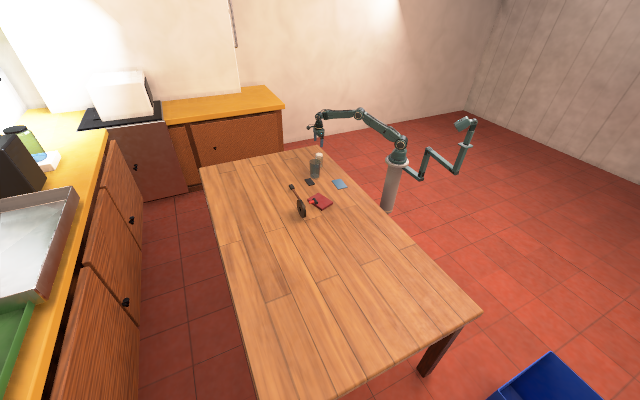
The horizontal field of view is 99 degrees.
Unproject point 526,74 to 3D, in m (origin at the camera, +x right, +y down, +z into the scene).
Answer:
(3.319, -2.017, 4.414)

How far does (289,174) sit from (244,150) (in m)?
1.250

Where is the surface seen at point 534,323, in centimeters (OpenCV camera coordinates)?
(160.5, 92.4, 205.5)

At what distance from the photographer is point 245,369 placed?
1760mm

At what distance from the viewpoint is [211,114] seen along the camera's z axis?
2744 mm

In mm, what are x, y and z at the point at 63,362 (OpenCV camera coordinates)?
(-973, 617, 1042)

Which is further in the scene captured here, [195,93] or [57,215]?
[195,93]

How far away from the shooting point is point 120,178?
7.548 ft

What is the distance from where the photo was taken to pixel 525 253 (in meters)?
2.597

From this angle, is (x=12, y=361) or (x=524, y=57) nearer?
(x=12, y=361)

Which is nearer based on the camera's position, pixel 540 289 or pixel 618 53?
pixel 540 289

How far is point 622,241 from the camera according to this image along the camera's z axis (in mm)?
2757

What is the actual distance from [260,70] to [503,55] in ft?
13.504

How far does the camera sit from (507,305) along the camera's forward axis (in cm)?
216.6

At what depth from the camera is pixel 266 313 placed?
1.238m

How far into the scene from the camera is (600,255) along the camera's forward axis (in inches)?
102.48

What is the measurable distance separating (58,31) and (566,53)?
5977mm

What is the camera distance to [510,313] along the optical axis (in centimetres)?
211.3

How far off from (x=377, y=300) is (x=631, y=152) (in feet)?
14.865

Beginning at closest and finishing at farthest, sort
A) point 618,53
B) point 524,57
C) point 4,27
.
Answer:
point 4,27
point 618,53
point 524,57

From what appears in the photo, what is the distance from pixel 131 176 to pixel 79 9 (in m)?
1.439

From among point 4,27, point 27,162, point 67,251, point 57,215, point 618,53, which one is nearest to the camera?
point 67,251

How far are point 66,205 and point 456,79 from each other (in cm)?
569.1
